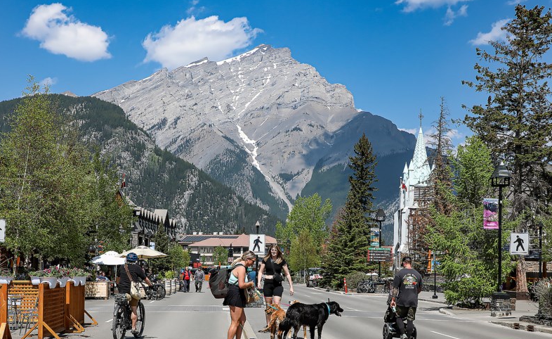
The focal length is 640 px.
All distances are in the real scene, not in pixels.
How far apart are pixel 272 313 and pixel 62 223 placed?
23.6m

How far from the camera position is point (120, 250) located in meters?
52.2

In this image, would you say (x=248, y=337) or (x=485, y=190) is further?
(x=485, y=190)

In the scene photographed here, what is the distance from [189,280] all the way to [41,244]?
2063 centimetres

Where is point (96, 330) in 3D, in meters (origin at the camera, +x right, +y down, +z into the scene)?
(-4.99, 4.47, 17.57)

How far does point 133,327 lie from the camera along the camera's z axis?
15.1 m

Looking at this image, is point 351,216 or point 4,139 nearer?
point 4,139

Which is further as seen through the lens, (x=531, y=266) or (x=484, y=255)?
(x=531, y=266)

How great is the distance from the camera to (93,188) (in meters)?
47.4

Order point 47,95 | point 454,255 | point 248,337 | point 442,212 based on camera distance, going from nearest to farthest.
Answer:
point 248,337 < point 454,255 < point 47,95 < point 442,212

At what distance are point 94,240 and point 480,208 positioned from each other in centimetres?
3086

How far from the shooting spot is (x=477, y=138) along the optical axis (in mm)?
33755

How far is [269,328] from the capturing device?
15069 millimetres

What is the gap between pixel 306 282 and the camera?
79.6 meters

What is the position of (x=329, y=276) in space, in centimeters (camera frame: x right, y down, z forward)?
(513, 1039, 6196)

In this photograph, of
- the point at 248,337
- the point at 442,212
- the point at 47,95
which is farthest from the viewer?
the point at 442,212

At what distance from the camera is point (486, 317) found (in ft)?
92.6

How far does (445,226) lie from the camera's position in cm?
3159

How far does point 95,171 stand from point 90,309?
26.1 metres

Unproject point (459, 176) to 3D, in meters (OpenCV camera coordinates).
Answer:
(9.43, 0.35, 33.13)

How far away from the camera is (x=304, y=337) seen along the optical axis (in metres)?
14.4

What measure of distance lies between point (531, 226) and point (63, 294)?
37.0 metres

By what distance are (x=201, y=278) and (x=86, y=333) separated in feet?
128
